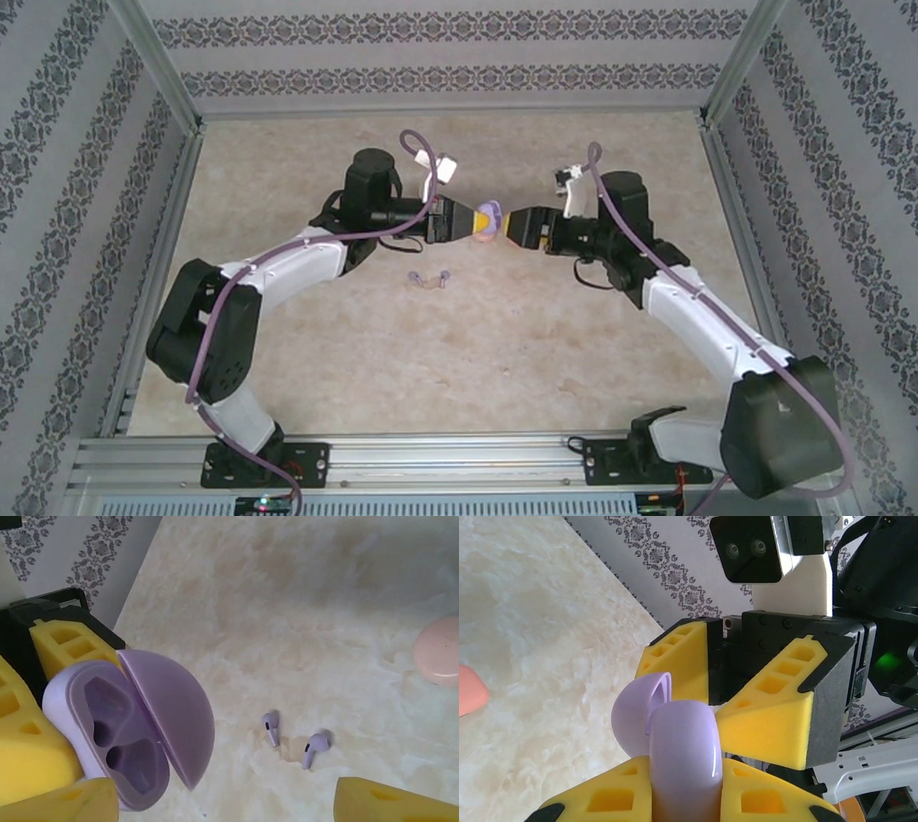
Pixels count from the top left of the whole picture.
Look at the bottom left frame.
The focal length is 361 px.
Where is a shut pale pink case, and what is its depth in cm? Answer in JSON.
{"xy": [455, 649], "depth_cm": 23.6}
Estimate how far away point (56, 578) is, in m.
0.712
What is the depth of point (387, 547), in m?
0.325
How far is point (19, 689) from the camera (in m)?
0.116
